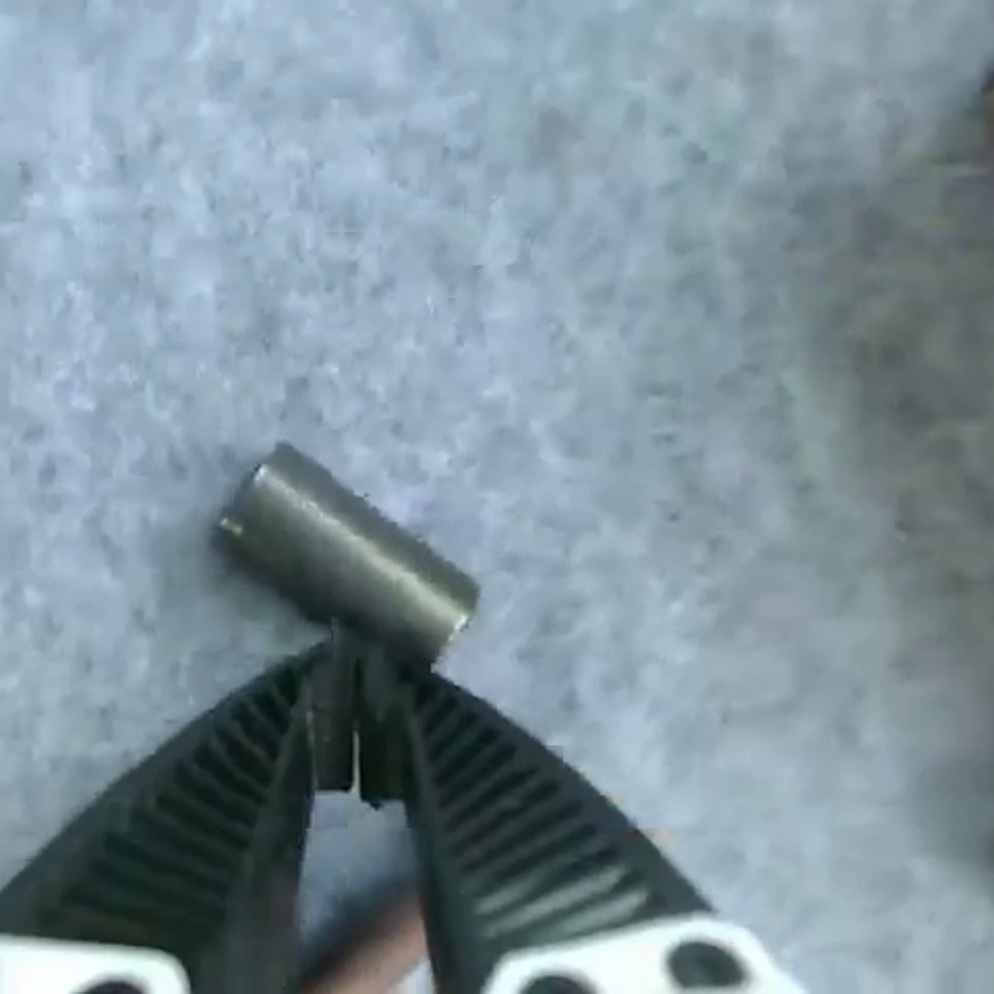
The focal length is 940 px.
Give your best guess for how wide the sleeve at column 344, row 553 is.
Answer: approx. 0.017 m
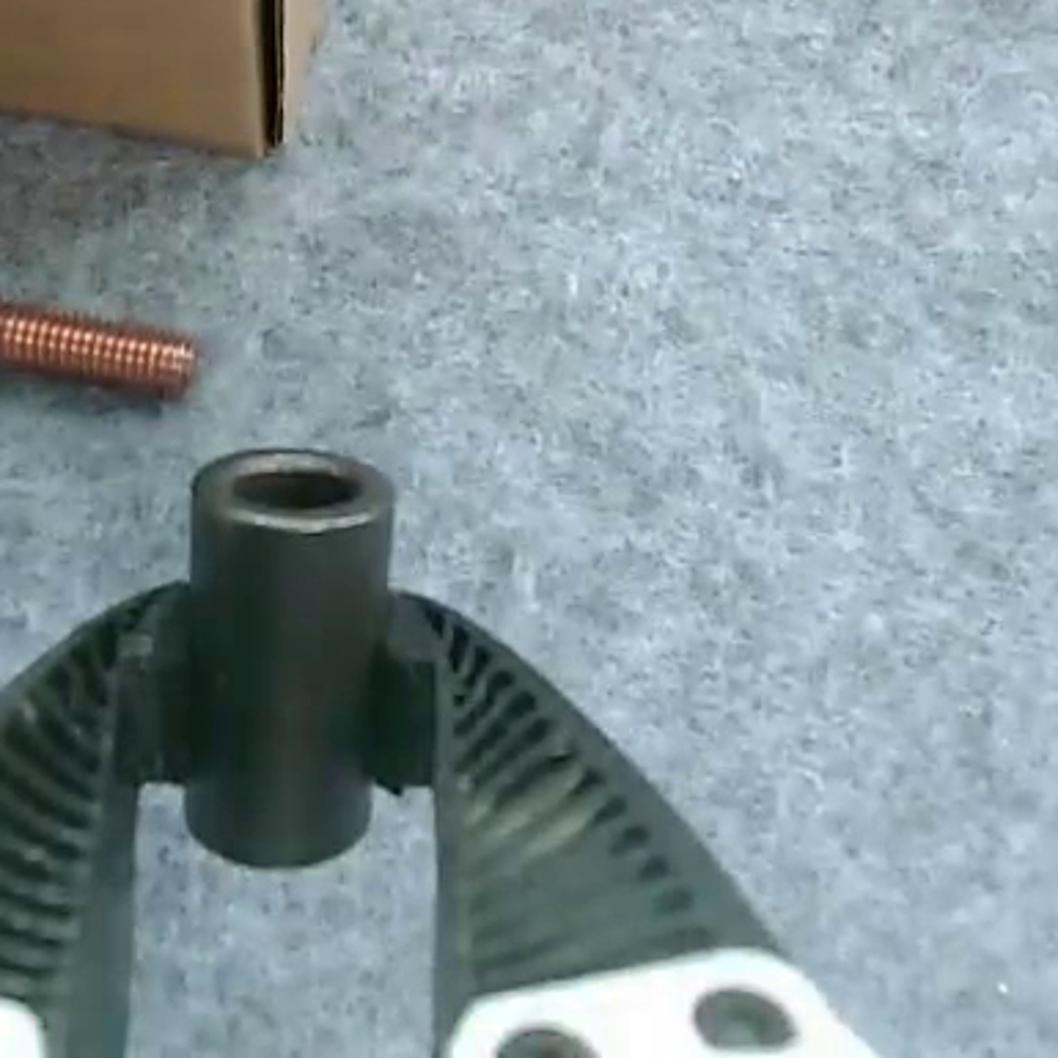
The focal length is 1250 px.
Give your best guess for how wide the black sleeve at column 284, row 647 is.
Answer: approx. 0.017 m
